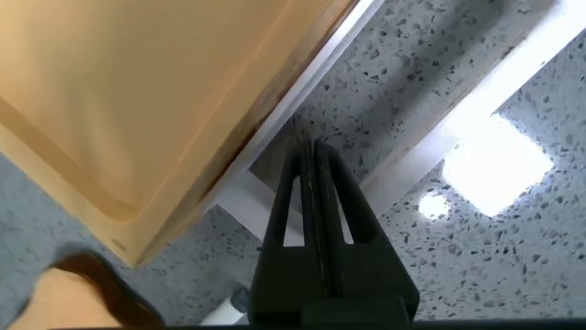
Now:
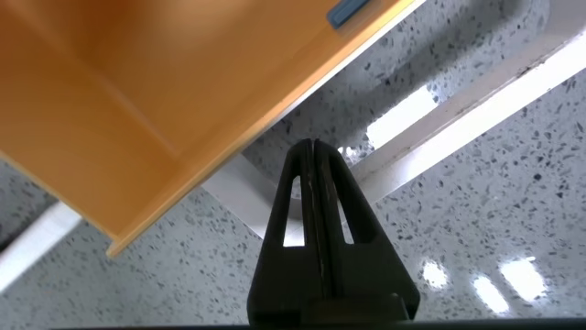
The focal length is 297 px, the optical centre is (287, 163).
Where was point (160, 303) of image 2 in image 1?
out of view
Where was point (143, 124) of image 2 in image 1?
hidden
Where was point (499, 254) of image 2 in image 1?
out of view
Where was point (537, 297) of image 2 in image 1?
out of view
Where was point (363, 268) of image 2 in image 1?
on the gripper
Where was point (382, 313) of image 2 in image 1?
on the gripper
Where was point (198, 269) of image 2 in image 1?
out of view
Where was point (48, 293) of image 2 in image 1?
out of view
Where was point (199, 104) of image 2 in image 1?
hidden
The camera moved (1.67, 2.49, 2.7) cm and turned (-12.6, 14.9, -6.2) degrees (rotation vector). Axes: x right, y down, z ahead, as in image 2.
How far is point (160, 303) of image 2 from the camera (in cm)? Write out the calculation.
In image 1: out of view, so can't triangulate
Estimated depth ≈ 19.5 cm
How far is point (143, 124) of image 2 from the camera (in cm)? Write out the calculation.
In image 1: hidden, so can't triangulate
Estimated depth ≈ 12.6 cm
